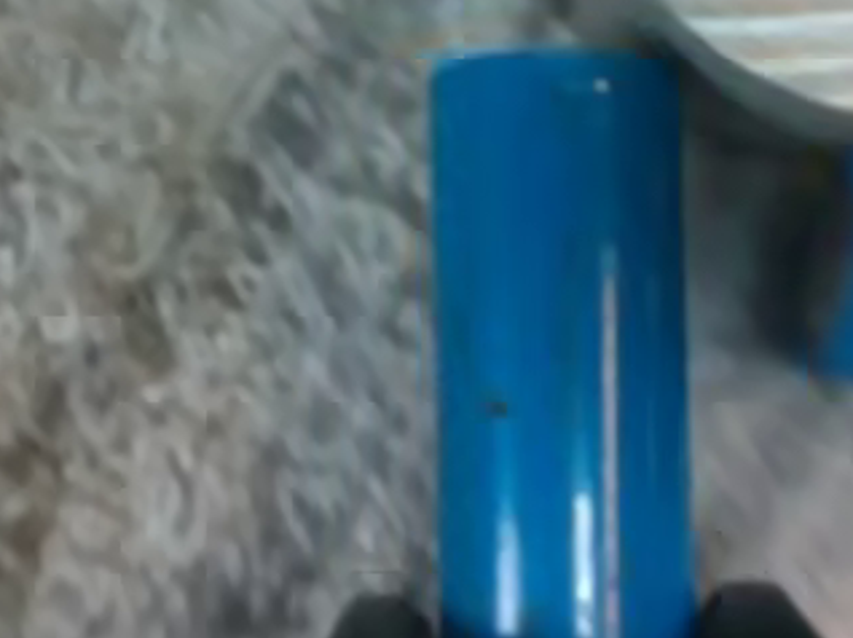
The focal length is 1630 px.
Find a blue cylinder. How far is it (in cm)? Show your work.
Pixel: (567, 591)
Edge pixels: (441, 443), (685, 439)
Size in pixels = √((685 − 441)² + (443 − 439)²) = 244 px
True size ≈ 1.4 cm
Depth = focal length × true size / size in pixels = 1630 × 1.4 / 244 = 9.4 cm
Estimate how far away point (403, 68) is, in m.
0.131
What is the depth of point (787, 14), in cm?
10.5
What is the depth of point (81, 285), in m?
0.130
